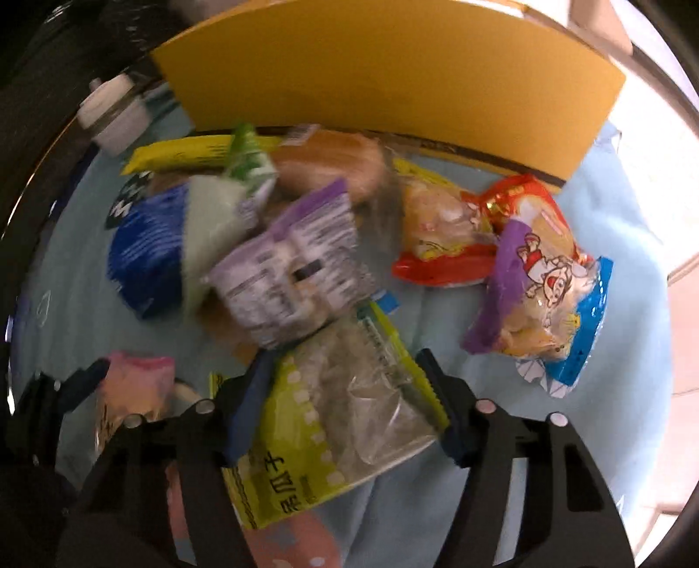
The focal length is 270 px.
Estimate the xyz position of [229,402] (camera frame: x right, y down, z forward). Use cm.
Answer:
(-3.8, 3.8, 7.6)

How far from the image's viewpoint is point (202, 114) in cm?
13.5

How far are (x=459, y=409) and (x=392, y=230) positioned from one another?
0.109 meters

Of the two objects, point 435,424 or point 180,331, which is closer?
point 435,424

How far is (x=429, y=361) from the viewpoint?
94mm

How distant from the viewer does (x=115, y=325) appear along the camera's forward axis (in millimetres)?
153

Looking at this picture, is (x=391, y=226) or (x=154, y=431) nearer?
(x=154, y=431)

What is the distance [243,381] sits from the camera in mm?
86

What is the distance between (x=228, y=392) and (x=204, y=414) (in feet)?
0.047

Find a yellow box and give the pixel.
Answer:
(393, 70)

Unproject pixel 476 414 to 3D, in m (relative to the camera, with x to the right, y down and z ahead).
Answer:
(0.040, 0.039, 0.068)

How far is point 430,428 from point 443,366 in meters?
0.053

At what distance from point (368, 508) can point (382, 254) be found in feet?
0.456

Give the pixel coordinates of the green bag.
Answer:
(331, 432)

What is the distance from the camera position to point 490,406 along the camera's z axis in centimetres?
7.0

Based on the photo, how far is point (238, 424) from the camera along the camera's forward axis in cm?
7.0

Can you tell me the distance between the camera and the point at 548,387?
0.362 ft

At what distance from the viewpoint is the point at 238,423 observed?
0.070 metres

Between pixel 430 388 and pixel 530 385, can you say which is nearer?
pixel 430 388
